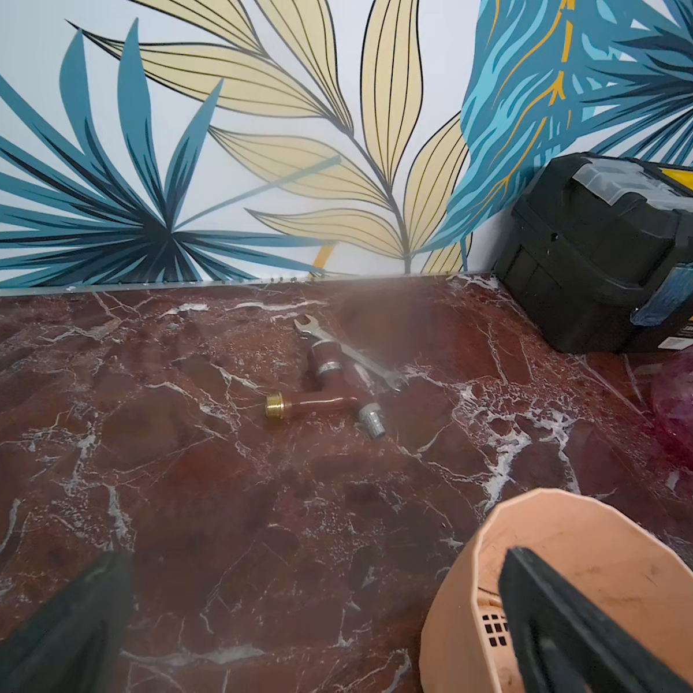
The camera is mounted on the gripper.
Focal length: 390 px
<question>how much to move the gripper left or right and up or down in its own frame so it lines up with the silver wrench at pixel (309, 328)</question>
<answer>left by 0.6 cm / down by 10.5 cm</answer>
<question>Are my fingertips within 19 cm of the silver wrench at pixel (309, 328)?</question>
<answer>no</answer>
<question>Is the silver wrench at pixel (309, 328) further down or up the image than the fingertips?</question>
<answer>up</answer>
